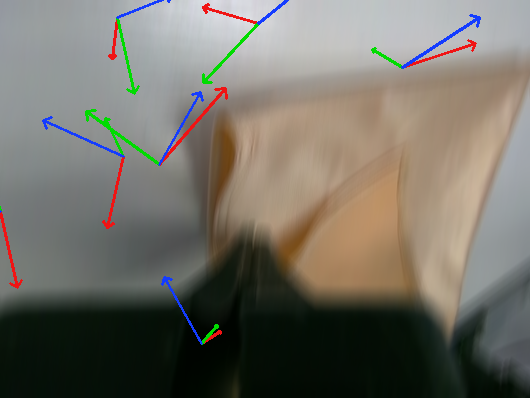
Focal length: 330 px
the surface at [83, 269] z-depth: 12.1 cm
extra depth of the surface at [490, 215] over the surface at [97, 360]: 32.4 cm
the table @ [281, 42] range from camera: 12.6 cm
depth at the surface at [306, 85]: 14.1 cm
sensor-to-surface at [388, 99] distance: 17.0 cm
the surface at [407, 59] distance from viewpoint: 17.0 cm
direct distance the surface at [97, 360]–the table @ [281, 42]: 12.5 cm
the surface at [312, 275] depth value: 20.1 cm
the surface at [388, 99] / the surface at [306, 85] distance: 5.5 cm
